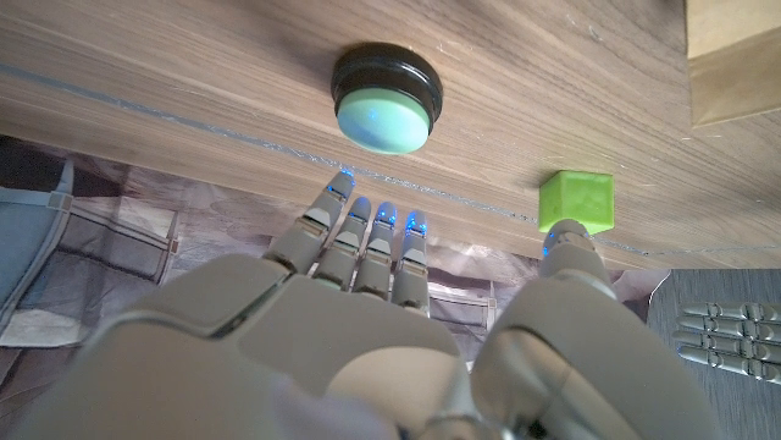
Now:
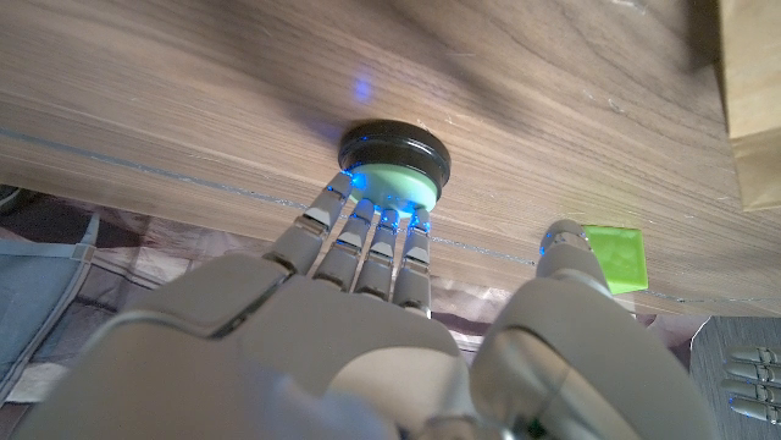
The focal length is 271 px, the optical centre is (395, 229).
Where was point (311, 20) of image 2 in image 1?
out of view
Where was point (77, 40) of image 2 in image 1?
out of view
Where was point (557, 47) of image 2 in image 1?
out of view
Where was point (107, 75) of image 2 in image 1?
out of view
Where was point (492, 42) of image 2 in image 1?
out of view
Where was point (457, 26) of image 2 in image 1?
out of view
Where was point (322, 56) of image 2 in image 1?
out of view
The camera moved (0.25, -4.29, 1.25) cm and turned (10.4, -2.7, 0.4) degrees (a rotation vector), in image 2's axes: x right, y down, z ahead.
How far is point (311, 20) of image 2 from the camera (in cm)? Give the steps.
Match in image 1: out of view, so can't triangulate
Estimated depth ≈ 9.6 cm
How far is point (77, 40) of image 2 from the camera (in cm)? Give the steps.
Match in image 1: out of view, so can't triangulate
Estimated depth ≈ 11.7 cm
